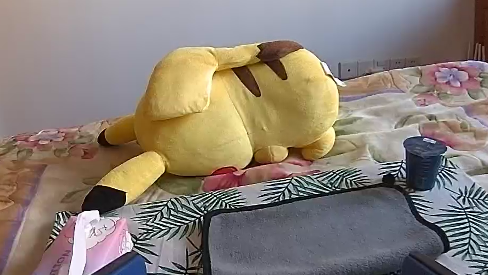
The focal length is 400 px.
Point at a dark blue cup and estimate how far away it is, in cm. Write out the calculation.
Position in the image: (424, 162)
Endpoints: (425, 137), (425, 190)
Size in the image = 190 − 137 = 53 px
True size ≈ 8.1 cm
Distance = focal length × true size ÷ size in the image = 400 × 8.1 ÷ 53 = 61.1 cm
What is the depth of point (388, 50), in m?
1.74
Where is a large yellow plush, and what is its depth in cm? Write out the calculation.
Position in the image: (236, 114)
Endpoints: (187, 47), (217, 173)
Size in the image = √((217 − 187)² + (173 − 47)²) = 130 px
True size ≈ 23.0 cm
Distance = focal length × true size ÷ size in the image = 400 × 23.0 ÷ 130 = 70.8 cm
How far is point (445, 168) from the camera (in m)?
0.63
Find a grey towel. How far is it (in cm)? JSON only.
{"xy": [316, 243], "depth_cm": 48.0}
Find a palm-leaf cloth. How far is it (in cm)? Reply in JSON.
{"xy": [476, 232], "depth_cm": 48.1}
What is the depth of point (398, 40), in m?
1.73
